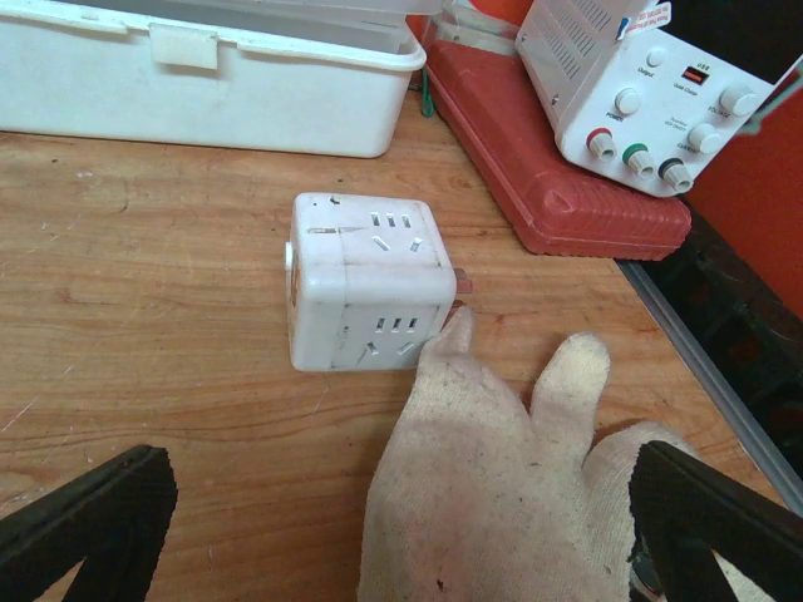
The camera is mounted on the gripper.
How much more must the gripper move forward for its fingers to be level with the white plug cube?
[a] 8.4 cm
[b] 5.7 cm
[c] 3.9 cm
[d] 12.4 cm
[a] 8.4 cm
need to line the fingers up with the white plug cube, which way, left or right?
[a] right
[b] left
[b] left
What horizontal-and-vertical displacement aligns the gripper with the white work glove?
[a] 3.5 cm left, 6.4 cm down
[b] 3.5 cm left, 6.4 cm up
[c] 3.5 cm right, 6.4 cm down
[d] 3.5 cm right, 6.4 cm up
[c] 3.5 cm right, 6.4 cm down
